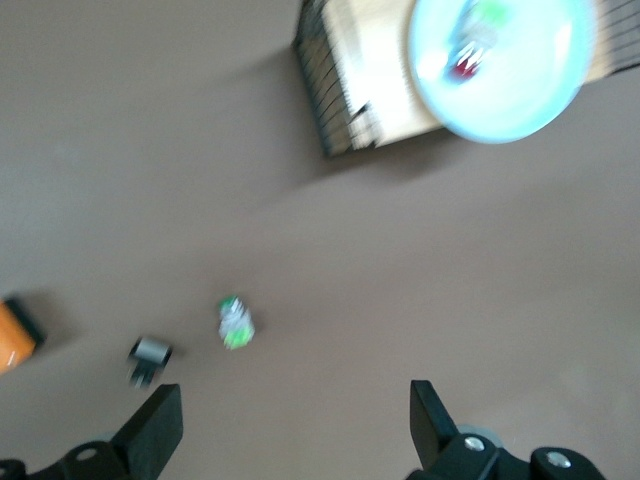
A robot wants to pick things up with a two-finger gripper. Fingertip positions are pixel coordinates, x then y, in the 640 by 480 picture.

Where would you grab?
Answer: [[126, 342], [179, 353]]

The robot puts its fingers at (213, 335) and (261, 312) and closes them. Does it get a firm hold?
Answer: Yes

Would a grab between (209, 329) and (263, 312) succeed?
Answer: Yes

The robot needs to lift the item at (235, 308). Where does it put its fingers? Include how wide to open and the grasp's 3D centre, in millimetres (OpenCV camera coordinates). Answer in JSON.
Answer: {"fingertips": [[214, 324], [255, 311]], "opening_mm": 60, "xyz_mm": [-126, 106, 557]}

